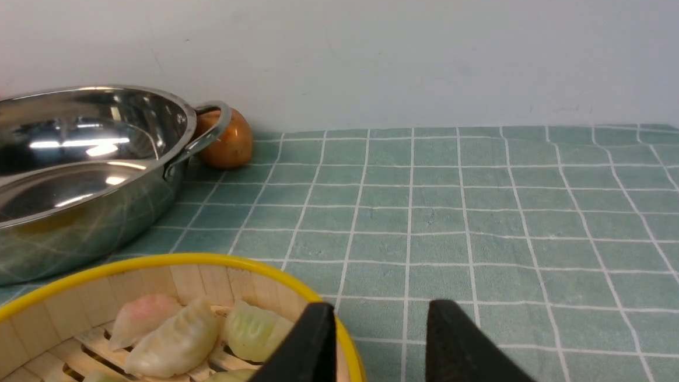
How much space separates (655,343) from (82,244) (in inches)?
14.94

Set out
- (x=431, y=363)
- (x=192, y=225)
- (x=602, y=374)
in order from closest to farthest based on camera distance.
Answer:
(x=431, y=363), (x=602, y=374), (x=192, y=225)

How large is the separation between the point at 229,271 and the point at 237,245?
107 mm

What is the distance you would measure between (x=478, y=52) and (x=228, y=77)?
26.3cm

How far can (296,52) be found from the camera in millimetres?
550

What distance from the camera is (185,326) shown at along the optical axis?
302 mm

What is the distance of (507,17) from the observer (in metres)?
0.495

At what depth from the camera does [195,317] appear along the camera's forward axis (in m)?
0.307

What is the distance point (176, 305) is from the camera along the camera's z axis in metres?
0.336

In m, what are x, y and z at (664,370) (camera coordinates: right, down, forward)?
(0.170, 0.094, 0.270)

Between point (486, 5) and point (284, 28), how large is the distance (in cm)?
19.7

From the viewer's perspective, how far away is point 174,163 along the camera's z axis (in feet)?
1.376

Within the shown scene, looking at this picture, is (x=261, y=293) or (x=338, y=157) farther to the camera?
(x=338, y=157)

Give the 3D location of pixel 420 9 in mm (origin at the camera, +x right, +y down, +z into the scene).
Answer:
(77, -172, 504)

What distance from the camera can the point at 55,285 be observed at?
323 millimetres

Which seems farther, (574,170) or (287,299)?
(574,170)

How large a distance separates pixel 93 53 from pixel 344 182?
0.317 meters

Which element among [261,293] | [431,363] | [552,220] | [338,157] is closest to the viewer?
[431,363]

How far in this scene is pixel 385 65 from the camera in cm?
54.1

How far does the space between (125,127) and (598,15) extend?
0.472m

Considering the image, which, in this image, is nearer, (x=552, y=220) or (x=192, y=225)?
(x=552, y=220)

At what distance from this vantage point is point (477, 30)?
0.506m

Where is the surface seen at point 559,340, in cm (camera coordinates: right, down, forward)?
(12.6, 8.6, 29.7)
